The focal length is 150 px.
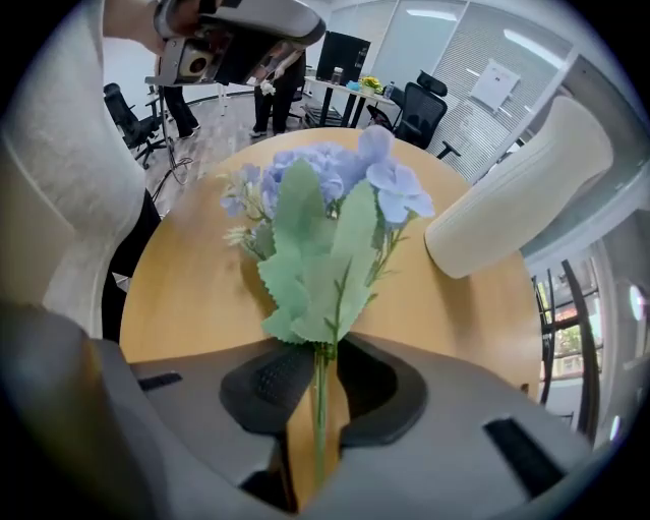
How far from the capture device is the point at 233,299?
11.3 cm

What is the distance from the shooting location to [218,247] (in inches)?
5.01

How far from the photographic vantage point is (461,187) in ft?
1.10

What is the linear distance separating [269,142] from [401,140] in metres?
0.40

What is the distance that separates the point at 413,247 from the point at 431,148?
1.85 meters

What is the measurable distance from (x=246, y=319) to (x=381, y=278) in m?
0.13

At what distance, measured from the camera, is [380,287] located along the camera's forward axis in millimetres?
146

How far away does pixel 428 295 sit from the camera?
15.2cm

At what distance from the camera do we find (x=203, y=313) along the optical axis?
10.2cm

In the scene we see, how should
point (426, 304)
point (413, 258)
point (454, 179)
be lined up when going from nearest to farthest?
1. point (426, 304)
2. point (413, 258)
3. point (454, 179)

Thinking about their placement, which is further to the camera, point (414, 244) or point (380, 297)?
point (414, 244)

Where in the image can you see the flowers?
(327, 204)

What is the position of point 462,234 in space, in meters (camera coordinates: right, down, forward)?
(0.154, -0.028, 0.137)

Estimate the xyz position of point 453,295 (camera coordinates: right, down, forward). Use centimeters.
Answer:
(16.5, 4.6, 16.1)

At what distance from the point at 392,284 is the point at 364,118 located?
2625mm

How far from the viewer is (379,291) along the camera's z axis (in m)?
0.14

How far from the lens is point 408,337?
0.419ft
